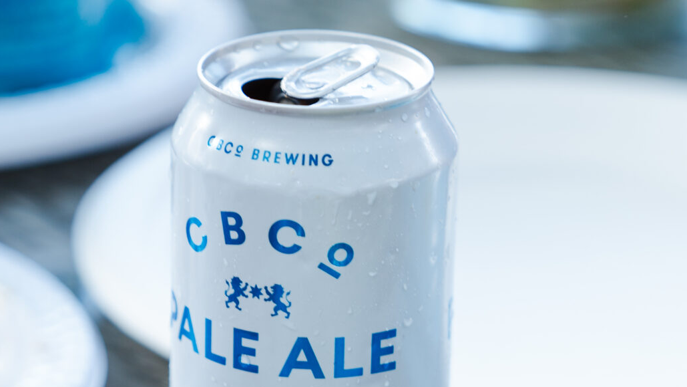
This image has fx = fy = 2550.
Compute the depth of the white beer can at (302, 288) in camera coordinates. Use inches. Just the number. 22.9
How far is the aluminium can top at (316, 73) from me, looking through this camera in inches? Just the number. 23.1
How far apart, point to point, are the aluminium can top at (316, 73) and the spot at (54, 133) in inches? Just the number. 13.1
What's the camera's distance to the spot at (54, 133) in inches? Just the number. 35.8
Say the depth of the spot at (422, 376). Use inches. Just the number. 23.8
